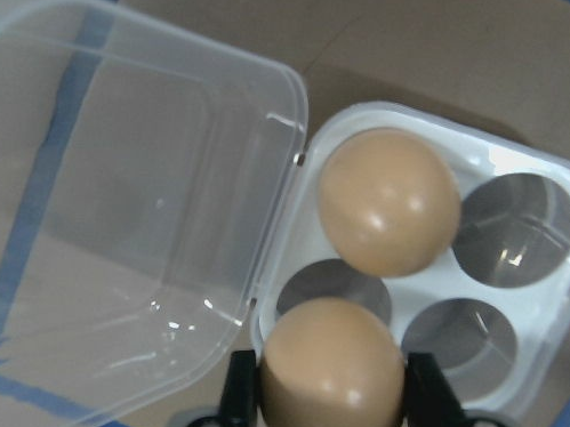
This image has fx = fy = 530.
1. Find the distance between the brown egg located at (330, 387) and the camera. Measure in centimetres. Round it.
13 centimetres
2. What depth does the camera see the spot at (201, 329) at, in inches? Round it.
9 inches
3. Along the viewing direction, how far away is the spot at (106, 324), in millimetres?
218 millimetres
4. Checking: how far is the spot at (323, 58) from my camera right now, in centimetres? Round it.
19 centimetres
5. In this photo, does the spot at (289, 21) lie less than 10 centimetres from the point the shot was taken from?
no
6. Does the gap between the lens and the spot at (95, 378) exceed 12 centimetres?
yes
